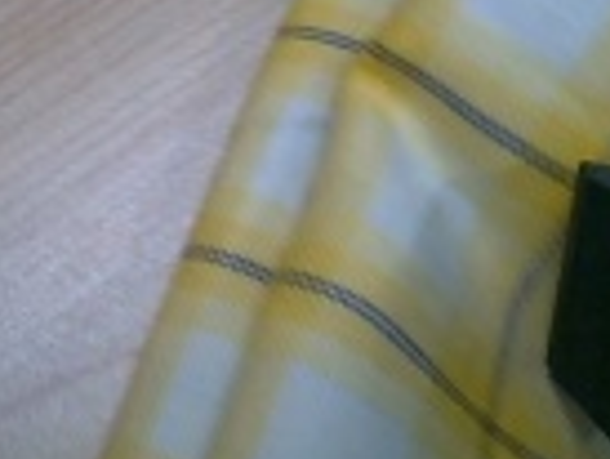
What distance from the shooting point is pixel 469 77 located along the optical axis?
114 millimetres

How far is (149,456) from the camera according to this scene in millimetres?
110

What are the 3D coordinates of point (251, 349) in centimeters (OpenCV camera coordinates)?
(-0.7, 1.4, 11.4)

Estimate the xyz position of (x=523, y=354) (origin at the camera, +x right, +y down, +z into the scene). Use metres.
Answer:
(0.021, 0.012, 0.104)

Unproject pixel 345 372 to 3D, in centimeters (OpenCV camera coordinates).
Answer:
(0.3, 1.4, 9.9)

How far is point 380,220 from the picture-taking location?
103mm

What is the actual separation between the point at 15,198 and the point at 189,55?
0.030 meters

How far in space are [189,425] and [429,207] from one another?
3.6cm

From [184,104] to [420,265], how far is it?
39 millimetres

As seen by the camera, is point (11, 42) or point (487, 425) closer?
point (487, 425)

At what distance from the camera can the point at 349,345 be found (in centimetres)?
9.9

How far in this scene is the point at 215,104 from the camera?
4.93 inches

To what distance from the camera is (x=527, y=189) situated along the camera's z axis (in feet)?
0.353

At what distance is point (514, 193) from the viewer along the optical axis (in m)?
0.107

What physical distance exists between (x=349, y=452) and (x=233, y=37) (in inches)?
2.27

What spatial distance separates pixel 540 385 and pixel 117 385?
4.6cm

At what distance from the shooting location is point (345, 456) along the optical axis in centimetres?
9.7

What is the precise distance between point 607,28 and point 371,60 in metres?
0.029

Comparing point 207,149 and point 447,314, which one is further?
point 207,149

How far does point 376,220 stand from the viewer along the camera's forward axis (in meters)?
0.103

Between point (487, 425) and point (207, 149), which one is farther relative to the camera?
point (207, 149)
